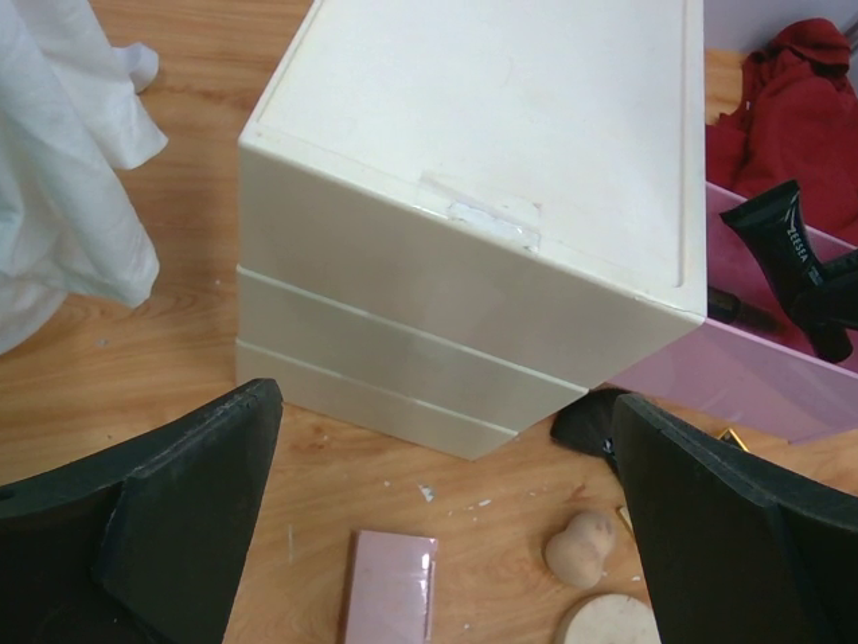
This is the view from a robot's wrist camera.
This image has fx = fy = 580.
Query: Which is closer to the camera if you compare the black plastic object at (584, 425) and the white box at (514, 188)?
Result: the white box
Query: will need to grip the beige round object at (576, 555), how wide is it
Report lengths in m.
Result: 0.036 m
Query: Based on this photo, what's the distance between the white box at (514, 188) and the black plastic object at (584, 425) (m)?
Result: 0.280 m
